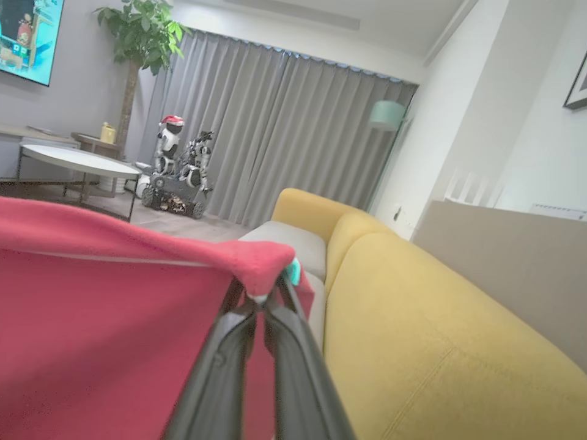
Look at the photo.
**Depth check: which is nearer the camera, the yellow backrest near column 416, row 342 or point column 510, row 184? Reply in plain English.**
For the yellow backrest near column 416, row 342 versus point column 510, row 184, closer to the camera is the yellow backrest near column 416, row 342.

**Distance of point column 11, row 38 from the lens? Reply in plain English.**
Relative to the camera, point column 11, row 38 sits at a depth of 1.94 m.

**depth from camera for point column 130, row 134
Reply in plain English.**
Measured from the camera, point column 130, row 134 is 3.43 m away.

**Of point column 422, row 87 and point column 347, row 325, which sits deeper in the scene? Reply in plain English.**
Ranking point column 422, row 87 and point column 347, row 325 by depth, the farther comes out as point column 422, row 87.

